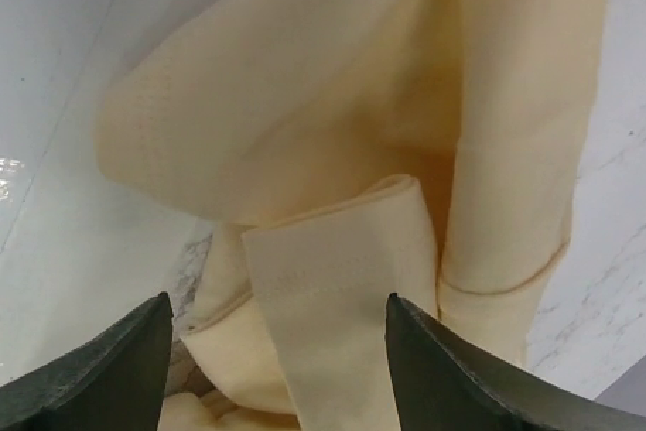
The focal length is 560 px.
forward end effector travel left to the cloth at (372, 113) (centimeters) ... 4.2
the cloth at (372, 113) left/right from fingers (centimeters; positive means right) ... 2.7
